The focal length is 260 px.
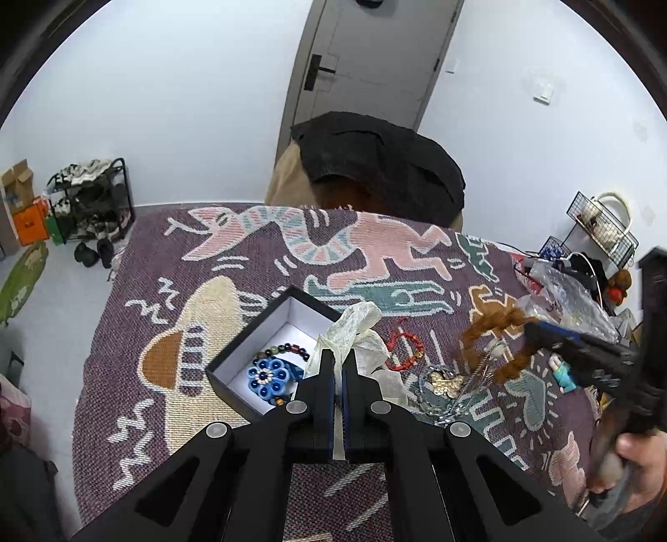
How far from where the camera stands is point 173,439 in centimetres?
16.1

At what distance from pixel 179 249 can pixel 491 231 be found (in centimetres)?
119.9

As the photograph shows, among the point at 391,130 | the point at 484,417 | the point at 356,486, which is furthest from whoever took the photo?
the point at 391,130

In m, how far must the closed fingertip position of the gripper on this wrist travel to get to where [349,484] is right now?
0.142

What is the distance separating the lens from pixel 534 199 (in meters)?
0.769

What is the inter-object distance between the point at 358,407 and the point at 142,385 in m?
0.224

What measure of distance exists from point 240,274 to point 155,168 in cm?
154.2

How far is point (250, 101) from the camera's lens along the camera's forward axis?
43.47 inches

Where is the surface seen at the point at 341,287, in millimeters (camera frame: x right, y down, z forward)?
(8, -3, 336)

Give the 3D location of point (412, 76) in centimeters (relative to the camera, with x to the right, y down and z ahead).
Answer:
(48.4, -133.8, 114.3)

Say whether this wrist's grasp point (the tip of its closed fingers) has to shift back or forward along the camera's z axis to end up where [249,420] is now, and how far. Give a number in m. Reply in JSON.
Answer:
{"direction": "forward", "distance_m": 0.059}

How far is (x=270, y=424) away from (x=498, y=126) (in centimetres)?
138.6

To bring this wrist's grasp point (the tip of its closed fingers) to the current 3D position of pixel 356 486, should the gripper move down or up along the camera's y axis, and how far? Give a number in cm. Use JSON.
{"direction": "down", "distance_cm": 13.6}

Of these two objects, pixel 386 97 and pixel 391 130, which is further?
pixel 386 97

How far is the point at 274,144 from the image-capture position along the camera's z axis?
136.0 cm

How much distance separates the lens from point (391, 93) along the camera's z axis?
1.226 metres

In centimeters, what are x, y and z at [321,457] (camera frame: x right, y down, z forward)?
(-0.4, 4.9, 6.4)

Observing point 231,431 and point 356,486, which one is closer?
point 231,431

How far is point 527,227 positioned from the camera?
32.25 inches

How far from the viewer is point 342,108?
1.263m

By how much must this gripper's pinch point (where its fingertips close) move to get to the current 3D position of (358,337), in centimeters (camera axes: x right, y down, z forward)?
(1.2, -1.0, -0.2)

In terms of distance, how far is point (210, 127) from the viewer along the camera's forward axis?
1.147 metres

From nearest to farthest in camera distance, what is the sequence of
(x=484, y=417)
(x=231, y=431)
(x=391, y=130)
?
(x=231, y=431) < (x=484, y=417) < (x=391, y=130)

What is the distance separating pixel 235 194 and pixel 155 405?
164.3 cm

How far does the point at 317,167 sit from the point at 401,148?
0.236 meters

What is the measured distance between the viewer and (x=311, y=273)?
343 millimetres

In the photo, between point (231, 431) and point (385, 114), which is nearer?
point (231, 431)
